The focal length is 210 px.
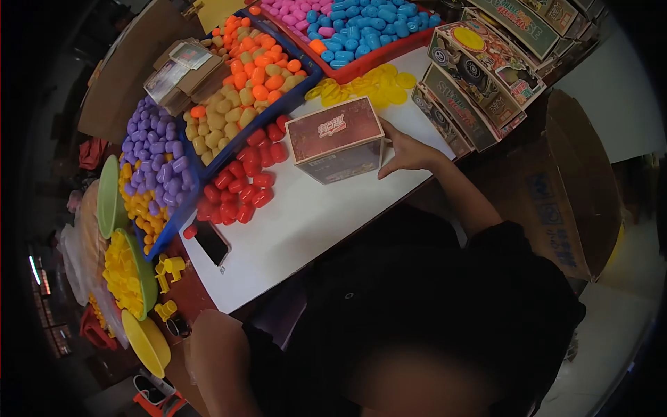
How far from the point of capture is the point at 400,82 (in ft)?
1.443

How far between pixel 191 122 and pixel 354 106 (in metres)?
0.459

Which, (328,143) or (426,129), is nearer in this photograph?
(328,143)

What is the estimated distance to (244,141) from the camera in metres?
0.432

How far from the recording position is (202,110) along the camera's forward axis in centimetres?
41.6

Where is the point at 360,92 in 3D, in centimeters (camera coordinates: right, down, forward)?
(3.0, -26.5, 44.1)

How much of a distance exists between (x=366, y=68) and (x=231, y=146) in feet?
1.178

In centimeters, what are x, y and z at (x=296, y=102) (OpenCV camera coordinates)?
(-12.1, -24.8, 45.2)

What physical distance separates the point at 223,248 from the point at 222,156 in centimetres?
22.5

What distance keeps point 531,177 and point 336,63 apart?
66.6cm

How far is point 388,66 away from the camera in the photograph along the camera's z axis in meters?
0.441

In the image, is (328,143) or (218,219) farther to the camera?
(218,219)

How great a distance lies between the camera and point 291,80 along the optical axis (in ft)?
1.259

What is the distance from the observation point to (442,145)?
1.378 ft

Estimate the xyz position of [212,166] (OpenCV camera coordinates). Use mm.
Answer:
(-312, -94, 415)

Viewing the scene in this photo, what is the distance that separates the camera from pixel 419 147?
346 millimetres

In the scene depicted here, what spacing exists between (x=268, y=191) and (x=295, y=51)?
347 millimetres

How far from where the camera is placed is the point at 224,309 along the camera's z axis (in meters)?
0.474

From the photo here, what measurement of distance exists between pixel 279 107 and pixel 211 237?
0.365 m

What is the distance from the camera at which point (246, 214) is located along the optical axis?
0.454m
